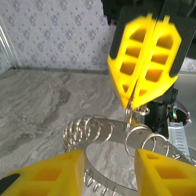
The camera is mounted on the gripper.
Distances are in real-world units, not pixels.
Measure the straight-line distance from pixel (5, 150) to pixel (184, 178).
0.525 meters
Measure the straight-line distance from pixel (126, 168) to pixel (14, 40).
0.846 meters
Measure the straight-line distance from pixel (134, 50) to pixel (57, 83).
0.657 meters
